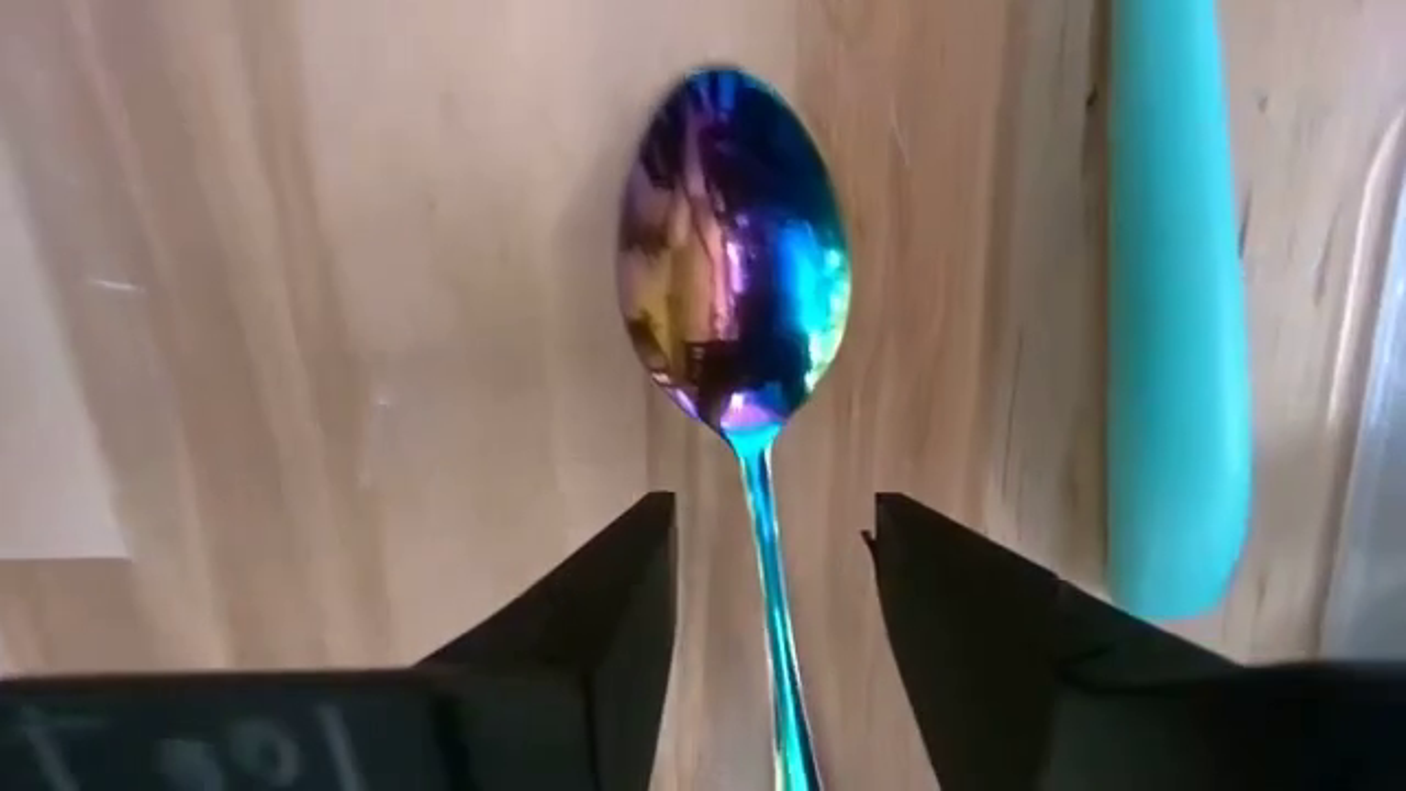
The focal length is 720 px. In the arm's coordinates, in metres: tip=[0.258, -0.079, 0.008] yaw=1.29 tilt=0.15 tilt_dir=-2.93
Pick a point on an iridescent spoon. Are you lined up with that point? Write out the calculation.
Iridescent spoon: pixel (732, 260)
Where the gripper would land: (783, 474)
Error right in the image ~ -0.009 m
Error up in the image ~ 0.038 m
Image right, in the arm's axes = (cos(yaw), sin(yaw)) = (cos(1.29), sin(1.29)) = (0.277, 0.961)
Image up, in the arm's axes = (-sin(yaw), cos(yaw)) = (-0.961, 0.277)
Move = error right * image right + error up * image up = -0.009 * (0.277, 0.961) + 0.038 * (-0.961, 0.277) = (-0.039, 0.002) m
New position = tip + move = (0.258, -0.079) + (-0.039, 0.002) = (0.219, -0.077) m
Length of the move = sqrt((-0.039)**2 + 0.002**2) = 0.039 m
Lined up (within 0.02 m)? 0.039 >= 0.02, so no
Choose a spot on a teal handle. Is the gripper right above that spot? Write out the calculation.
Teal handle: pixel (1174, 308)
Where the gripper would land: (783, 474)
Error right in the image ~ 0.059 m
Error up in the image ~ 0.031 m
Image right, in the arm's axes = (cos(yaw), sin(yaw)) = (cos(1.29), sin(1.29)) = (0.277, 0.961)
Image up, in the arm's axes = (-sin(yaw), cos(yaw)) = (-0.961, 0.277)
Move = error right * image right + error up * image up = 0.059 * (0.277, 0.961) + 0.031 * (-0.961, 0.277) = (-0.013, 0.065) m
New position = tip + move = (0.258, -0.079) + (-0.013, 0.065) = (0.245, -0.014) m
Length of the move = sqrt((-0.013)**2 + 0.065**2) = 0.066 m
Lined up (within 0.02 m)? 0.066 >= 0.02, so no
